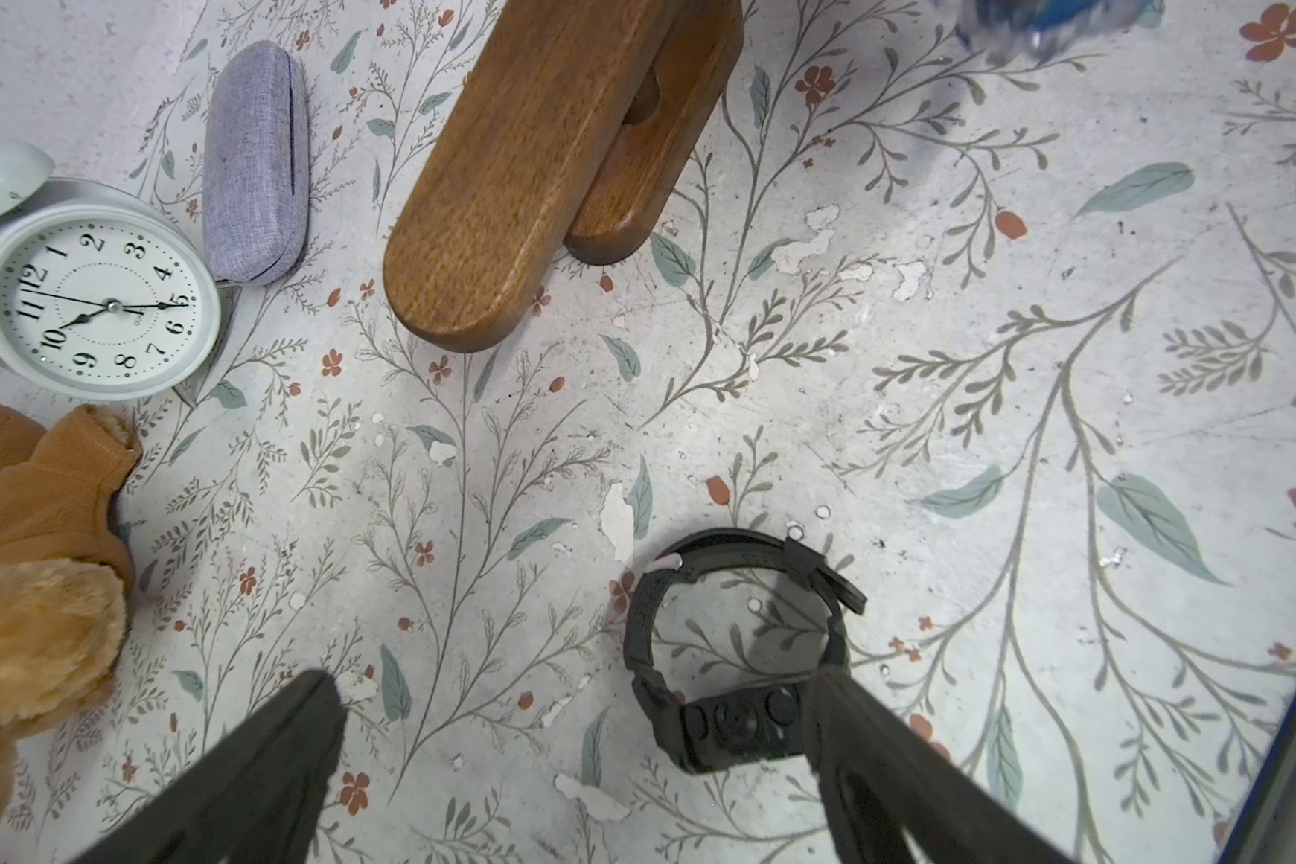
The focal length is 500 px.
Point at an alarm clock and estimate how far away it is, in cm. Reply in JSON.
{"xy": [75, 289], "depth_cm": 25.7}
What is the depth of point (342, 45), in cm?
33.0
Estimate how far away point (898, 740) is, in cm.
7.7
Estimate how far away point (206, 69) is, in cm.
39.6
